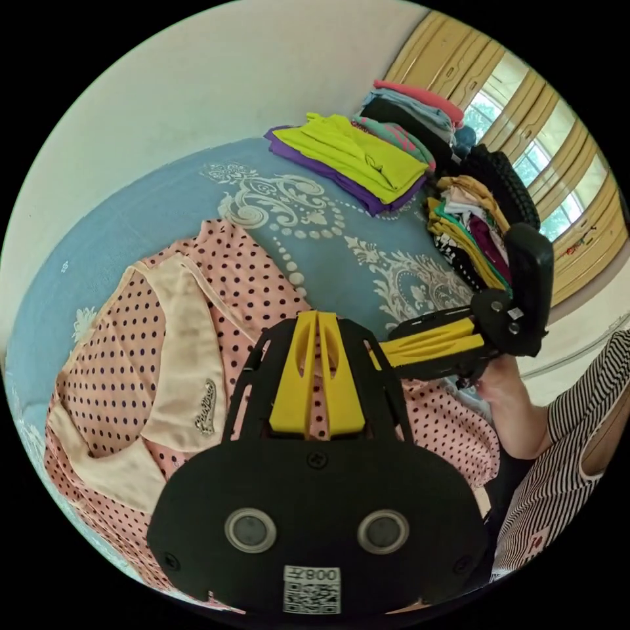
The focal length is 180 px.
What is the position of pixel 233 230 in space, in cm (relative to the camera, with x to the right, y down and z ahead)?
(-13.1, -14.2, 25.1)

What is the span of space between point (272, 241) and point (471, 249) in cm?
52.4

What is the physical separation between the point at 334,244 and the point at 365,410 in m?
0.32

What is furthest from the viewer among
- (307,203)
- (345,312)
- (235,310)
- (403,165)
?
(403,165)

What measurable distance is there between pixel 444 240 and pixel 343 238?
0.33 m

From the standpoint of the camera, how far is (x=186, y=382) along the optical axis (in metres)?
0.17

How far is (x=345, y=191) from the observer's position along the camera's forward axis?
16.77 inches

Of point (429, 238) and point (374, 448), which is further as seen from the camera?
point (429, 238)

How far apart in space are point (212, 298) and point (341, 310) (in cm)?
18.2

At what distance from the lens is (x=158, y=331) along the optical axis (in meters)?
0.18

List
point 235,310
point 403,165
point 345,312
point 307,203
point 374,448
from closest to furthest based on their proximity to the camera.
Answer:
1. point 374,448
2. point 235,310
3. point 345,312
4. point 307,203
5. point 403,165

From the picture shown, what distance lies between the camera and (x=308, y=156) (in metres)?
0.39

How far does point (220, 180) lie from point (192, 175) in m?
0.09

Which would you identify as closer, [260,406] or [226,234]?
[260,406]

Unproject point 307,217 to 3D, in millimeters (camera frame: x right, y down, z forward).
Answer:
(-20, -208, 337)

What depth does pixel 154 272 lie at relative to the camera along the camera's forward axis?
0.19 m

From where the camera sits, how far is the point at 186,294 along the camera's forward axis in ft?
0.65

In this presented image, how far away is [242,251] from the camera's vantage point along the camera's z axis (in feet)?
0.79

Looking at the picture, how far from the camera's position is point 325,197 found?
0.39 metres

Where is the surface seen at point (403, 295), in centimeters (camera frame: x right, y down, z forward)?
(16.6, -4.9, 33.0)

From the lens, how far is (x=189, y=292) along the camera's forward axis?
7.92 inches

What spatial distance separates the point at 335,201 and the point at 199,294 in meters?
0.37

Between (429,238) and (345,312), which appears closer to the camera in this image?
(345,312)
